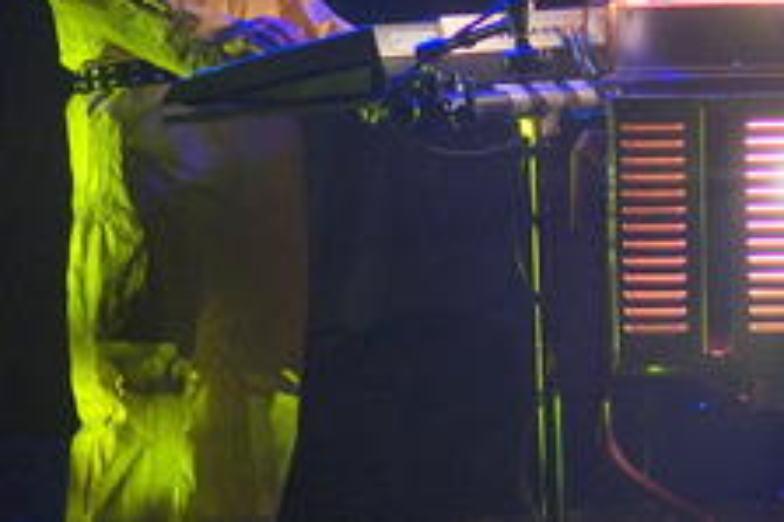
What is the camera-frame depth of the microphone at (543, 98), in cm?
2000.0
